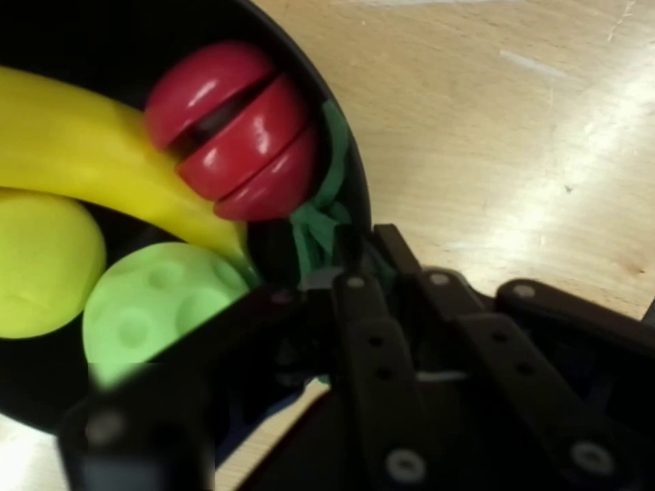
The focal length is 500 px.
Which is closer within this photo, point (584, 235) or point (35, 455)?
point (584, 235)

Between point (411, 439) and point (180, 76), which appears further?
point (180, 76)

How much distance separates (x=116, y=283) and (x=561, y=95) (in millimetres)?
194

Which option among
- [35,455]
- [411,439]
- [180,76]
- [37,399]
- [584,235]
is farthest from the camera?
[35,455]

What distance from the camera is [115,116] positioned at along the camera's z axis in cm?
16.7

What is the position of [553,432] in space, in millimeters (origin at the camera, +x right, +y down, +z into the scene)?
(32, 27, 74)

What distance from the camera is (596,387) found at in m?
0.114

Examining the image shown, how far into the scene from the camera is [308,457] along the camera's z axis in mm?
77

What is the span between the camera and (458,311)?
11.2 centimetres

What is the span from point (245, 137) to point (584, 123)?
153 millimetres

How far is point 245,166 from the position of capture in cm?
16.0

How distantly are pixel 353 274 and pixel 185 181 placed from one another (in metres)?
0.074

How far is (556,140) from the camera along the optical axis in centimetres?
22.5

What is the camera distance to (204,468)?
0.082 m

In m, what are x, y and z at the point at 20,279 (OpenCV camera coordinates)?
(-0.104, 0.012, 0.163)

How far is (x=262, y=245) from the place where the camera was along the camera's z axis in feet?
0.694

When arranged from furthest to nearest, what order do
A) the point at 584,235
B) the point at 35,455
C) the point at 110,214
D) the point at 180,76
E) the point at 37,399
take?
the point at 35,455
the point at 584,235
the point at 110,214
the point at 37,399
the point at 180,76

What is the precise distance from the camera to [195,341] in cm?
10.1

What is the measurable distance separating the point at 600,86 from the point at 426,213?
0.288ft

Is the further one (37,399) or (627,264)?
(627,264)

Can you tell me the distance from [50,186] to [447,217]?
0.539 ft

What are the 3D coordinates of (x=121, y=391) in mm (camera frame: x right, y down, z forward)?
(-36, 26, 86)
